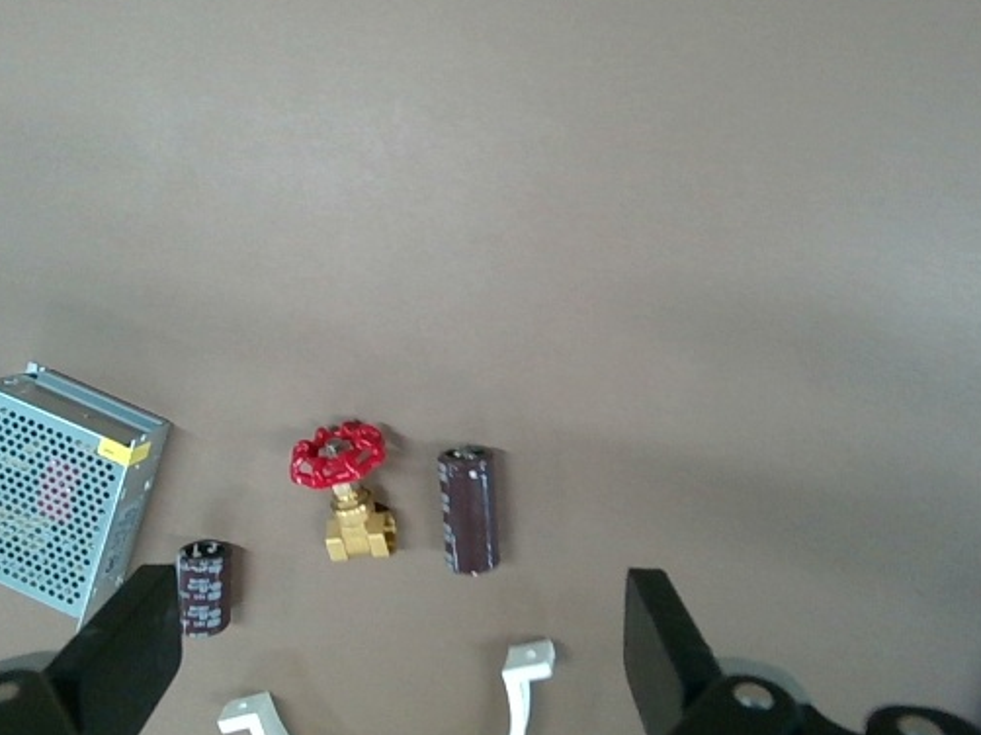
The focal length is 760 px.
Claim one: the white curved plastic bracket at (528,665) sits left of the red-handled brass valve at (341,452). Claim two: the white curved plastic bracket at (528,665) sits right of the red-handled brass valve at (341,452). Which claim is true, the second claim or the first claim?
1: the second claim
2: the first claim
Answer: 1
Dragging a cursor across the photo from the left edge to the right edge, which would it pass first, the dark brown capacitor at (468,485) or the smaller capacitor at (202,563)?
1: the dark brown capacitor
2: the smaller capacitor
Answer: 2
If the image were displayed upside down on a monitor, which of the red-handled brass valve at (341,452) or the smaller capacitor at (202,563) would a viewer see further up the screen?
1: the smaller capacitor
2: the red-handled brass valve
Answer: 1
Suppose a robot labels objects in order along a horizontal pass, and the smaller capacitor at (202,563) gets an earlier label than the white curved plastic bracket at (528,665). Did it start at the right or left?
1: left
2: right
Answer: 1
